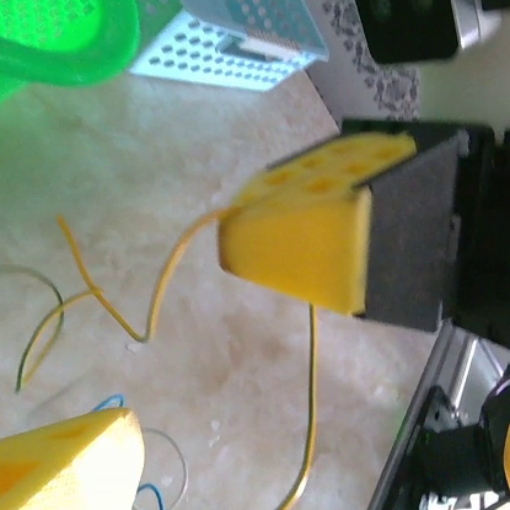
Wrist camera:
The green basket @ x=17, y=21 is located 12.0 inches from the end effector's fingertips.
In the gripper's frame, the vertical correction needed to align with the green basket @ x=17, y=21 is 2.9 inches up.
